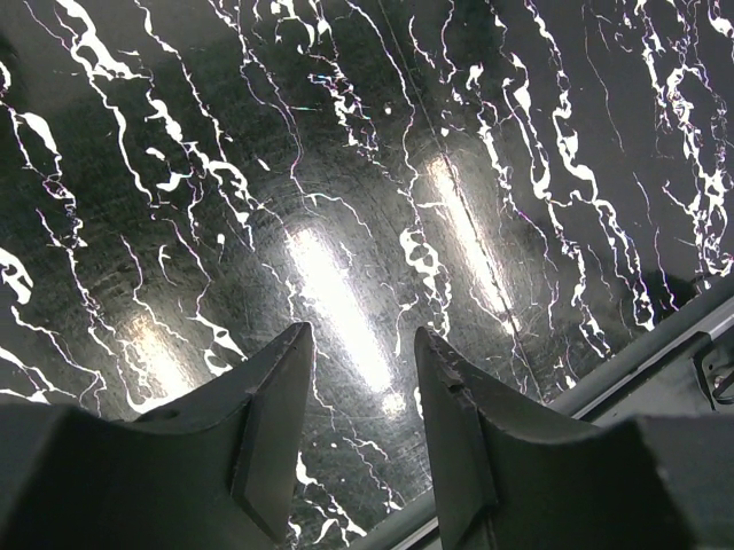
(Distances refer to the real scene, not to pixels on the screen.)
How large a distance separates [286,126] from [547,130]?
8.75 inches

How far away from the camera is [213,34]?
29.4cm

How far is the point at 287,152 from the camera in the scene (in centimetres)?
31.5

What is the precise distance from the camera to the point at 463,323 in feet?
1.211

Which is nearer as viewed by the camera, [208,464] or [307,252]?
[208,464]

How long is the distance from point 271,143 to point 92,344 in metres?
0.177

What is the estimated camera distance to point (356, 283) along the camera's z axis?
338mm

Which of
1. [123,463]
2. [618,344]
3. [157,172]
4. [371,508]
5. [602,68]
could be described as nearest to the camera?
[123,463]

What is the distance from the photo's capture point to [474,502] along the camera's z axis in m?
0.073

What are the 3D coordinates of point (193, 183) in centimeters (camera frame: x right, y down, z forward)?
(-11.7, -6.4, 29.7)

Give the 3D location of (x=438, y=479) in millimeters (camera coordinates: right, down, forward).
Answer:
(17, 50, 111)

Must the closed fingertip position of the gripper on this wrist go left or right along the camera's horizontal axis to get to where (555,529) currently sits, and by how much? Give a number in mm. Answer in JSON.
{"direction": "right", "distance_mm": 23}

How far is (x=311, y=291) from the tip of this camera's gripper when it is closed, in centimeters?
18.3

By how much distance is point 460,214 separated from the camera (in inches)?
14.18

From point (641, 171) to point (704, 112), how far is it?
99 mm

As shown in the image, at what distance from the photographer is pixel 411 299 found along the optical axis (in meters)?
0.352

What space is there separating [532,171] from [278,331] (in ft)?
0.815

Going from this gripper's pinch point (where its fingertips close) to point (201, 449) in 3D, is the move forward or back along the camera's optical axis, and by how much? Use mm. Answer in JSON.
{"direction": "back", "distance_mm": 92}

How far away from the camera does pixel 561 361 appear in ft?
1.324

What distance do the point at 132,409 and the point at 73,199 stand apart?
0.141 meters

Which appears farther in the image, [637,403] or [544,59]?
[637,403]

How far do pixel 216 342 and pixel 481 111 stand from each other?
27.0 cm

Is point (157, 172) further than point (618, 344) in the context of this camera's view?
No

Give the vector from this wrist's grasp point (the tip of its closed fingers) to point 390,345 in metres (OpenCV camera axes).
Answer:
(0.019, 0.033, 0.201)

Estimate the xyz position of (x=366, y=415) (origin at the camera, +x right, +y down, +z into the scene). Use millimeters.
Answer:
(-2, 106, 348)

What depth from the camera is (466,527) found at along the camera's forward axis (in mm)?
79

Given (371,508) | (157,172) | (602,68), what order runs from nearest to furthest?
(157,172) → (371,508) → (602,68)
